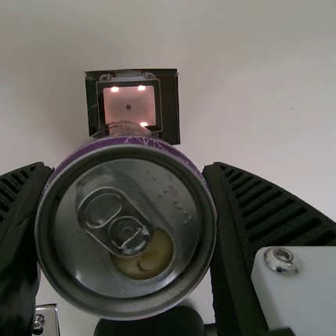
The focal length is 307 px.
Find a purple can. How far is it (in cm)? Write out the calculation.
Pixel: (107, 271)
Edges: (126, 133), (126, 319)
Size in the image = 319 − 133 = 186 px
Actual size ≈ 5.9 cm
Distance from the camera = focal length × actual size ÷ size in the image = 307 × 5.9 ÷ 186 = 9.7 cm
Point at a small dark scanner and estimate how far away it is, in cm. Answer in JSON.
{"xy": [171, 107], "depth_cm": 23.4}
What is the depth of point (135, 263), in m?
0.097
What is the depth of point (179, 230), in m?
0.098
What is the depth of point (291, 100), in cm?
24.5
